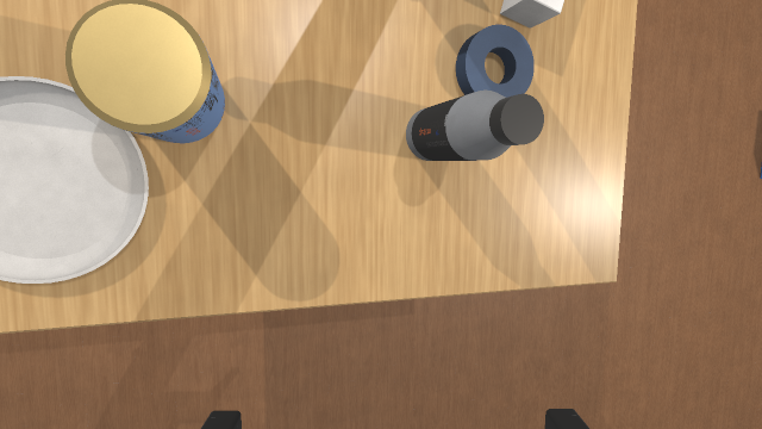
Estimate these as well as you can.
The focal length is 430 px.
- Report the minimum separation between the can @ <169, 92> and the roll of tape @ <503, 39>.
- about 20.2 centimetres
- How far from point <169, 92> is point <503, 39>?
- about 28.5 centimetres
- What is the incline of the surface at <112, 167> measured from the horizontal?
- about 0°
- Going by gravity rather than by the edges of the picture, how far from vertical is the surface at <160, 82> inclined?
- about 90°
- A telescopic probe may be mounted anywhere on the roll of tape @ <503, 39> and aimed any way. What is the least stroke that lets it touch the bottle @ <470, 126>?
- about 2.5 centimetres
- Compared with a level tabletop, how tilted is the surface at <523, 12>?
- about 90°
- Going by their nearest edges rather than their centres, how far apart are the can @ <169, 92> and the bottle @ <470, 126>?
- about 15.2 centimetres
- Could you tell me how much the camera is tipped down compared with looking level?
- about 72°
